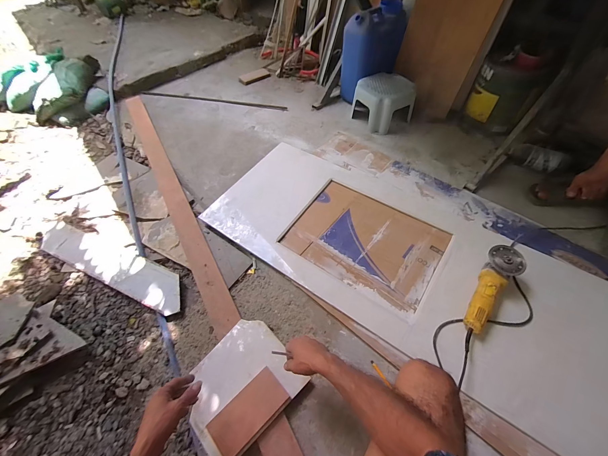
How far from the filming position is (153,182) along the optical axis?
4.249ft

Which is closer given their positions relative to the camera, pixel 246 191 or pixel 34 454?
pixel 34 454

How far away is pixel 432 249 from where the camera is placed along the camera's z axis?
3.184ft

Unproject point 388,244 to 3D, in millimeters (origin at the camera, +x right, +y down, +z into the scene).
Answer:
(317, 61, 1000)

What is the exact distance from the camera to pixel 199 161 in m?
1.309

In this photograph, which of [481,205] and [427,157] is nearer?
[481,205]

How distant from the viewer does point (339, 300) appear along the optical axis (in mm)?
895

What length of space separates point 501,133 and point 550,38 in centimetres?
37.7

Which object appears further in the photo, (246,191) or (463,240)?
(246,191)

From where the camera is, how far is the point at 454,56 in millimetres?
1256

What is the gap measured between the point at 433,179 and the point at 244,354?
1.022m

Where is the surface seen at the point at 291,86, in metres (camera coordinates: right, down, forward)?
(-0.084, -0.918, 1.732)

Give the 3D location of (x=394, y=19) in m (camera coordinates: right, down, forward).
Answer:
(0.437, -1.009, 1.292)

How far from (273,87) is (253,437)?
71.56 inches

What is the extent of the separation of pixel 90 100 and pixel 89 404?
1753 millimetres

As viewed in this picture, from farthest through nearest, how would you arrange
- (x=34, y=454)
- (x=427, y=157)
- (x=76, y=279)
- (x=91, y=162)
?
(x=91, y=162)
(x=427, y=157)
(x=76, y=279)
(x=34, y=454)

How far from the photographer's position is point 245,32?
213.9 centimetres

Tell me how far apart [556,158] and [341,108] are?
100.9cm

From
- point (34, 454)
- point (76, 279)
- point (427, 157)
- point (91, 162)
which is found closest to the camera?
point (34, 454)

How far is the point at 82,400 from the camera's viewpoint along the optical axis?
31.10 inches

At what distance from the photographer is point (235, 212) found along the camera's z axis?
111.8cm

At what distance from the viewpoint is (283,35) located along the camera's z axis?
1938 mm

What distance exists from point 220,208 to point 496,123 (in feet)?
4.410
